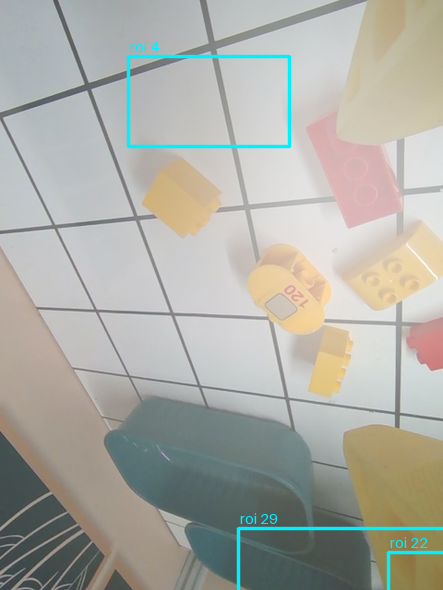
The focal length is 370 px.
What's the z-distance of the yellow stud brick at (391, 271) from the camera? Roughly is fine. 23 cm
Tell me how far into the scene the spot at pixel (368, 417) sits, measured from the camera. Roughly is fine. 33 cm
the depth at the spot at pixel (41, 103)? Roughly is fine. 28 cm
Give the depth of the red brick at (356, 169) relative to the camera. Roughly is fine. 20 cm
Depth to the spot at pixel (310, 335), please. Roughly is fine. 31 cm
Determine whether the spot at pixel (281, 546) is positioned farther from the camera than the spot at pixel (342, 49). Yes
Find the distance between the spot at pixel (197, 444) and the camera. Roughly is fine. 36 cm
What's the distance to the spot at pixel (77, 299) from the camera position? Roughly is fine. 40 cm
